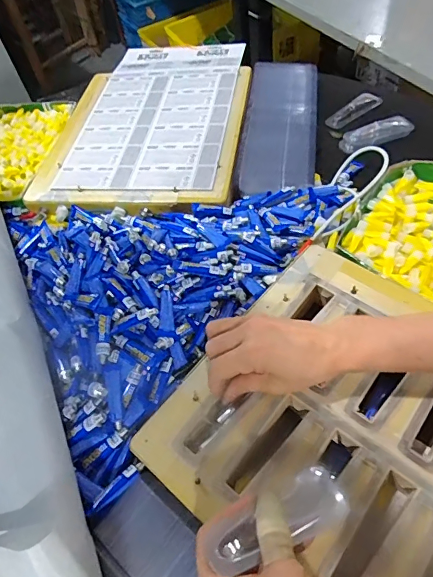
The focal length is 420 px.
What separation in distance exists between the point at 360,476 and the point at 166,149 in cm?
49.7

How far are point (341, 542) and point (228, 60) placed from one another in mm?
763

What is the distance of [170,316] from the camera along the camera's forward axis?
1.405 ft

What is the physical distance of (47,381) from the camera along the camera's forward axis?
0.406 m

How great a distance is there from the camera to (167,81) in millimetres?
744

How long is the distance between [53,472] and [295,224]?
37.0 cm

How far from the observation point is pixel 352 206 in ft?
1.733

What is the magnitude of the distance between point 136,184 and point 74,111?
27.4cm

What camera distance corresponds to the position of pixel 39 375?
40.4cm

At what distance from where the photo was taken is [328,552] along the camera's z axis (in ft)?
1.020

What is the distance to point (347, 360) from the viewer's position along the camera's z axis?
0.333 m

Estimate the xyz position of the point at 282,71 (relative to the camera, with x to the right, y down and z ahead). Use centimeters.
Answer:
(11.3, -37.2, 72.0)

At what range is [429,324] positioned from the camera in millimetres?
324

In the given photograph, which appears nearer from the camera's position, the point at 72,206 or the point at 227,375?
the point at 227,375

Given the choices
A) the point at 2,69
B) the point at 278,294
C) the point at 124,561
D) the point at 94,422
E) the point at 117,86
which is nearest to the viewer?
the point at 124,561

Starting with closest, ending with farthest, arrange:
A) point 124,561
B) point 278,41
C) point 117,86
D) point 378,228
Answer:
point 124,561 → point 378,228 → point 117,86 → point 278,41

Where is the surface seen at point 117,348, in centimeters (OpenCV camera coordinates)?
(-10.1, 6.1, 42.7)

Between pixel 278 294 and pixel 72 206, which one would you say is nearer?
pixel 278 294

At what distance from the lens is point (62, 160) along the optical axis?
0.644m

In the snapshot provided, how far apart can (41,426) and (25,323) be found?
11.3 centimetres

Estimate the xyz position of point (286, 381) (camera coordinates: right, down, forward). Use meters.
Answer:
(0.057, 0.076, 0.340)

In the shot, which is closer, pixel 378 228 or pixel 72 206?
pixel 378 228

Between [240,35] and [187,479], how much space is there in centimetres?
131.4
